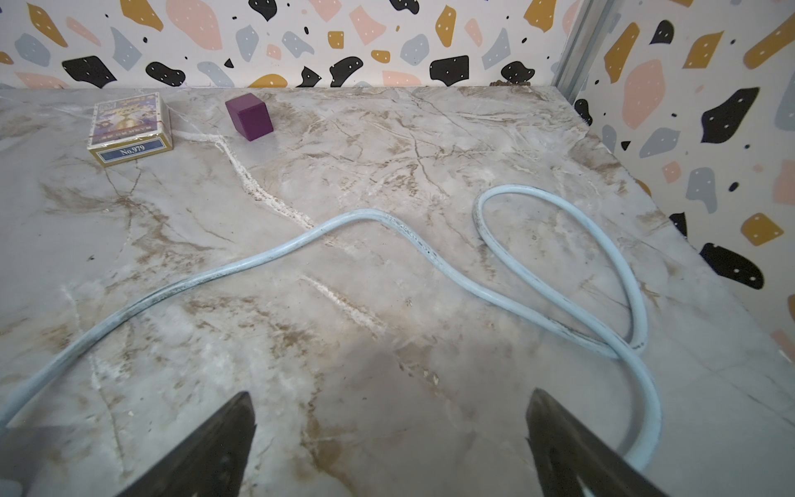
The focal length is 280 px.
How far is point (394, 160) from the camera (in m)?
0.273
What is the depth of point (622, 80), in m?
0.329
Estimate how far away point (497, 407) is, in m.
0.146
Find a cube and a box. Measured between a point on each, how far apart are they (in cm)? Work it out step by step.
Cube: at (249, 117), depth: about 27.6 cm
Box: at (129, 129), depth: about 26.5 cm
Offset across the image: about 11.0 cm
Depth offset = 27.6 - 26.5 = 1.1 cm
Total distance = sqrt(offset across the image^2 + depth offset^2) = sqrt(11.0^2 + 1.1^2) = 11.1 cm
